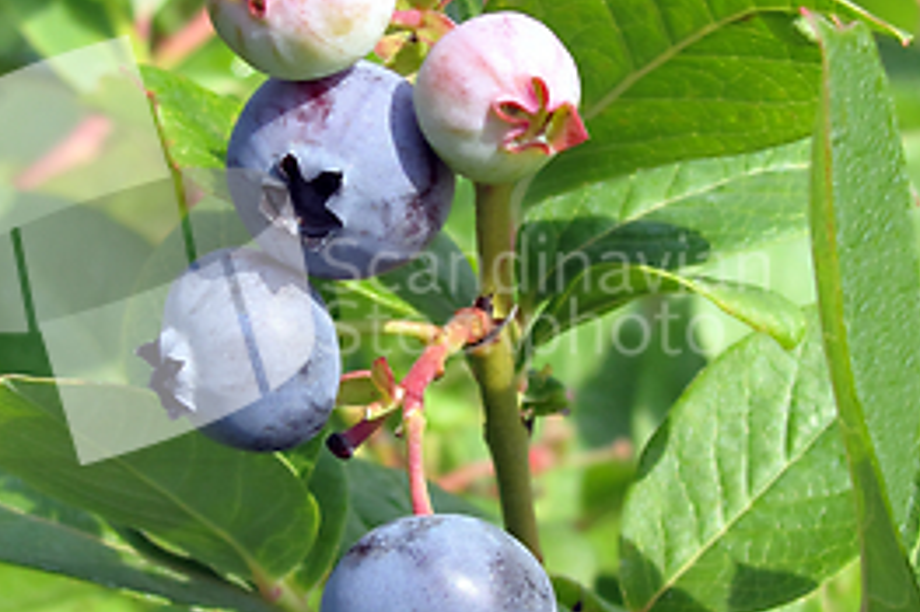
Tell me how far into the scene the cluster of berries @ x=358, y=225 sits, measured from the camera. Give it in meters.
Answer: 0.158 m
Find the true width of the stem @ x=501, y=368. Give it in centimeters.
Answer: 0.3 cm
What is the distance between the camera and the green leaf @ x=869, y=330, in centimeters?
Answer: 15.1 cm
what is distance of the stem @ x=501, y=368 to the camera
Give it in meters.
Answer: 0.172 m
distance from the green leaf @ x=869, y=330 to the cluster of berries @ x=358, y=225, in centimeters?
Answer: 3.3 cm
